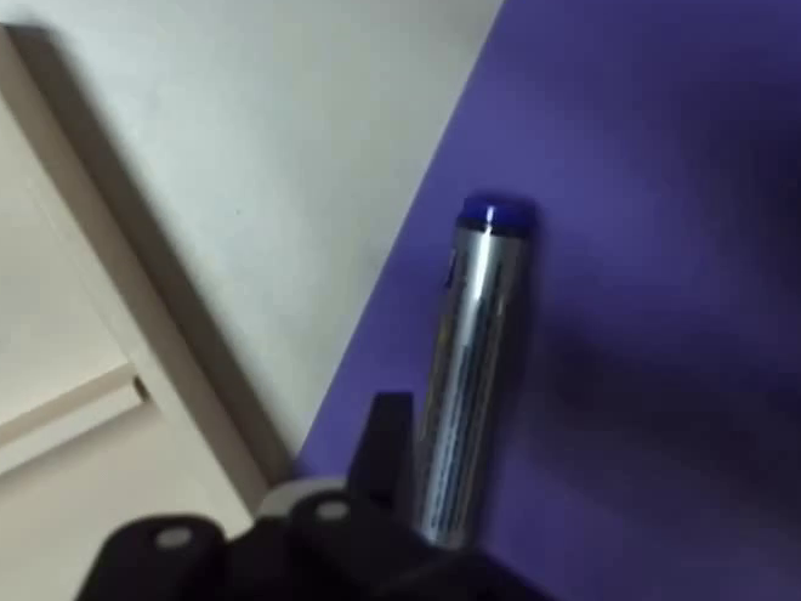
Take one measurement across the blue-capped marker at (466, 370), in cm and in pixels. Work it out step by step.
True size ≈ 1.7 cm
Endpoints: (433, 364), (498, 376)
Apparent size = √((498 − 433)² + (376 − 364)²) = 66 px
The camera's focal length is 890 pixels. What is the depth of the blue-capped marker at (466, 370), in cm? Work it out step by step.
Depth = focal length × true size ÷ apparent size = 890 × 1.7 ÷ 66 = 22.9 cm
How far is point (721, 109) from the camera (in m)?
0.230
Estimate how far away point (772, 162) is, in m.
0.234
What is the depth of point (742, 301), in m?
0.241
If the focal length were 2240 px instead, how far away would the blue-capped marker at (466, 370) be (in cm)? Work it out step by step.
Depth = focal length × true size ÷ apparent size = 2240 × 1.7 ÷ 66 = 57.7 cm
